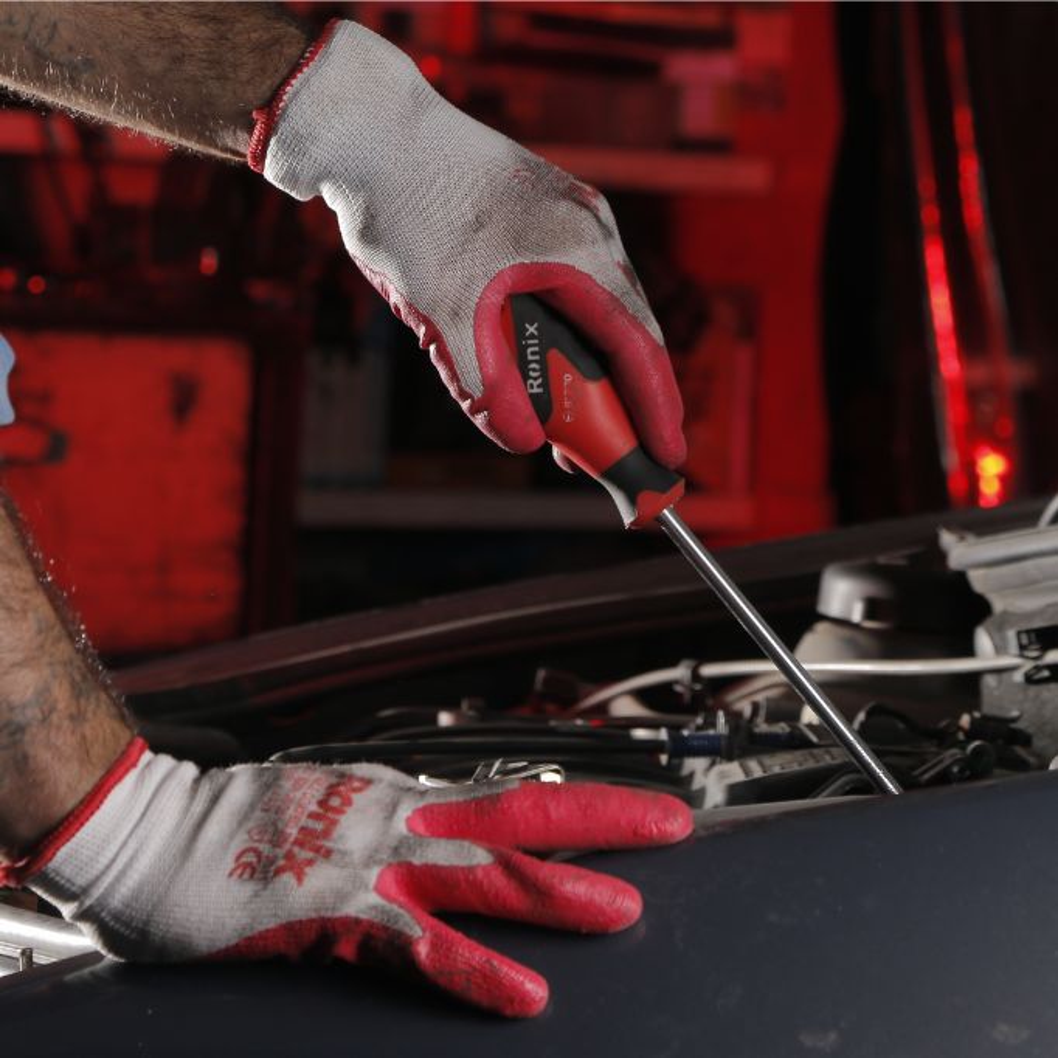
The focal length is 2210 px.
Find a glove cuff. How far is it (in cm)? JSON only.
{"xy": [281, 100], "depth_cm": 80.4}
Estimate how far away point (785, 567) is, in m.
1.05
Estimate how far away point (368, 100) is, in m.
0.80
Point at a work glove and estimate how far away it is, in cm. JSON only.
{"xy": [463, 233], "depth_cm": 79.2}
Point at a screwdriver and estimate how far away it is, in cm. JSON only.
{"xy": [644, 481], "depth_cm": 80.0}
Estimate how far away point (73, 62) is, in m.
0.83
